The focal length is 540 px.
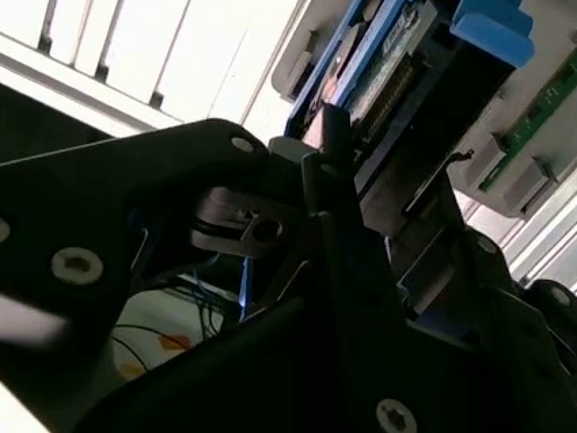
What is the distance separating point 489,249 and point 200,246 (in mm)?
65

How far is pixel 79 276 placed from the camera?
7.1cm

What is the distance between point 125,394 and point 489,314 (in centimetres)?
6.2

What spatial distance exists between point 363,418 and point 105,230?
0.144ft

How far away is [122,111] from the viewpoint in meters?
0.39

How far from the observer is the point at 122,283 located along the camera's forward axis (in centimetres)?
7.3

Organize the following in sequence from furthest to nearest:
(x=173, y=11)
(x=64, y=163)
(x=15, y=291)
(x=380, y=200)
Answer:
1. (x=173, y=11)
2. (x=380, y=200)
3. (x=64, y=163)
4. (x=15, y=291)

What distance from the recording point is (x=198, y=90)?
370 millimetres

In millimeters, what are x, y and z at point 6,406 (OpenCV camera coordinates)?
(-34, 23, 68)

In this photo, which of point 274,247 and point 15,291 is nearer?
point 15,291

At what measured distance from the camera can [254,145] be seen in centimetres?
11.3

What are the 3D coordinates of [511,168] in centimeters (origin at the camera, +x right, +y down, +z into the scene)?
(15.4, -3.3, 35.8)

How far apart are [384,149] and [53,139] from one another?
1397mm

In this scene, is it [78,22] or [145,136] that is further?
[78,22]

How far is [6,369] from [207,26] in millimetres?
311

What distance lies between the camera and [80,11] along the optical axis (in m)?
0.35

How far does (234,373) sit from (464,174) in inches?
12.57

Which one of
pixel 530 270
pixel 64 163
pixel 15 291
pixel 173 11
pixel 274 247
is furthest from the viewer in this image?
pixel 530 270

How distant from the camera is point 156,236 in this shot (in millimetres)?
99

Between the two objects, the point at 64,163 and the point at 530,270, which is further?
the point at 530,270

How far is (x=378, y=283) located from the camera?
8.7 cm

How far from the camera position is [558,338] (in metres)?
0.11

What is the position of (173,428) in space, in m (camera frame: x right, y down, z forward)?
(-0.013, 0.024, 0.063)
